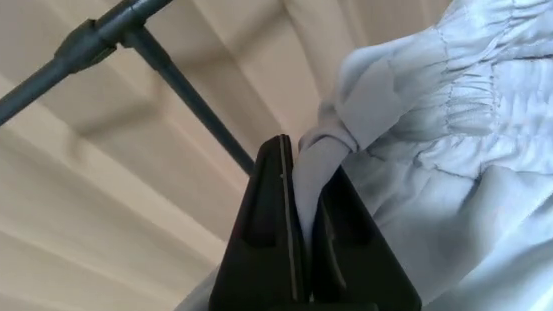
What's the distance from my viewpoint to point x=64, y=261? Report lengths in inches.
Around 29.6 inches
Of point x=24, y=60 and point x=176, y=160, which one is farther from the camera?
Point x=176, y=160
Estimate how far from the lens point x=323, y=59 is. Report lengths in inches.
Around 22.8 inches
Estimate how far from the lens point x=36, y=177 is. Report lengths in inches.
Around 24.0 inches
